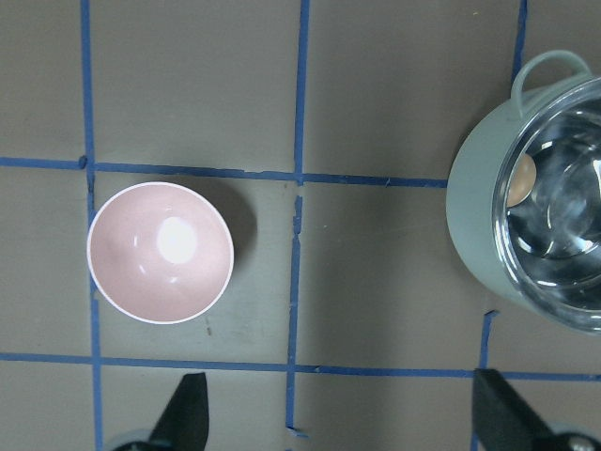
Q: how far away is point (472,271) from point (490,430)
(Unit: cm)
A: 36.7cm.
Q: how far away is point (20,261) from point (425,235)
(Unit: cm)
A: 48.3cm.
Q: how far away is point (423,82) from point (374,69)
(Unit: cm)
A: 5.8cm.
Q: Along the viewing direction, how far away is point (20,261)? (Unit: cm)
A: 51.5cm.
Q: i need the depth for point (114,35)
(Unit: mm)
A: 481mm.
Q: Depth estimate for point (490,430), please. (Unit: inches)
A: 5.2in.
